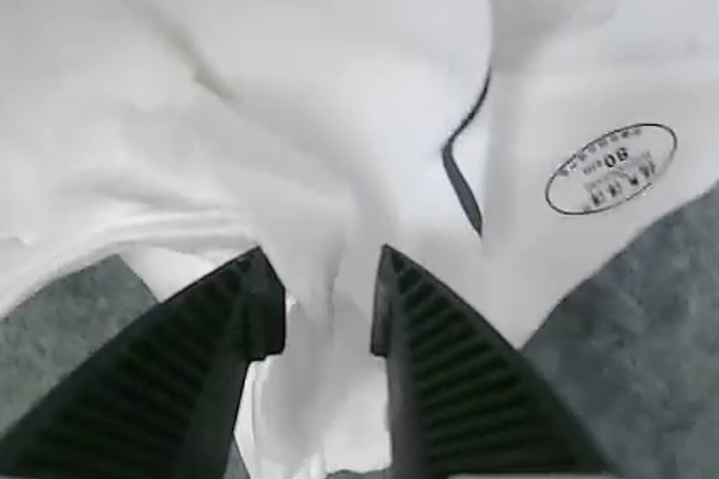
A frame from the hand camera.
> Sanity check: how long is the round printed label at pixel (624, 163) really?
3.2 cm
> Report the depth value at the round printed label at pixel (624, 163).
16.4 cm
